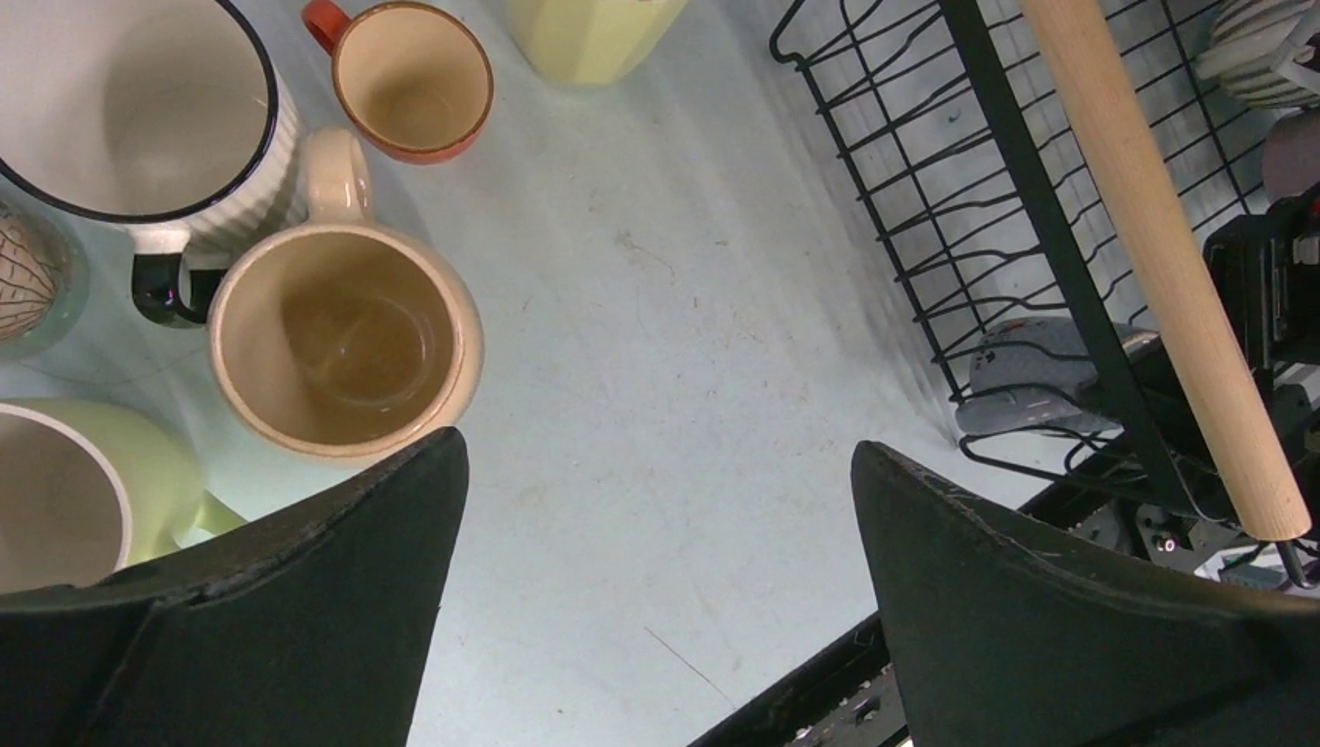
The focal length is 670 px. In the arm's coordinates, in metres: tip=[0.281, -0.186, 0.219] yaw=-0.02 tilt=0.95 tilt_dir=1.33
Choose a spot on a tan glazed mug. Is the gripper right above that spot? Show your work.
Tan glazed mug: pixel (343, 344)
Going straight down, the gripper lands at: (541, 425)
Gap right in the picture ~ -0.095 m
Gap up in the picture ~ 0.039 m
Picture right, in the arm's axes = (cos(yaw), sin(yaw)) = (cos(-0.02), sin(-0.02)) = (1.000, -0.020)
Picture up, in the arm's axes = (-sin(yaw), cos(yaw)) = (0.020, 1.000)
Move = gap right * picture right + gap up * picture up = -0.095 * (1.000, -0.020) + 0.039 * (0.020, 1.000) = (-0.094, 0.041) m
New position = tip + move = (0.281, -0.186) + (-0.094, 0.041) = (0.187, -0.145) m
Distance to move = sqrt((-0.094)**2 + 0.041**2) = 0.103 m
Lined up (within 0.02 m)? 0.103 >= 0.02, so no
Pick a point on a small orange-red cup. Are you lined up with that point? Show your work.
Small orange-red cup: pixel (413, 80)
Going straight down, the gripper lands at: (541, 425)
Gap right in the picture ~ -0.065 m
Gap up in the picture ~ 0.166 m
Picture right, in the arm's axes = (cos(yaw), sin(yaw)) = (cos(-0.02), sin(-0.02)) = (1.000, -0.020)
Picture up, in the arm's axes = (-sin(yaw), cos(yaw)) = (0.020, 1.000)
Move = gap right * picture right + gap up * picture up = -0.065 * (1.000, -0.020) + 0.166 * (0.020, 1.000) = (-0.062, 0.167) m
New position = tip + move = (0.281, -0.186) + (-0.062, 0.167) = (0.219, -0.019) m
Distance to move = sqrt((-0.062)**2 + 0.167**2) = 0.178 m
Lined up (within 0.02 m)? 0.178 >= 0.02, so no
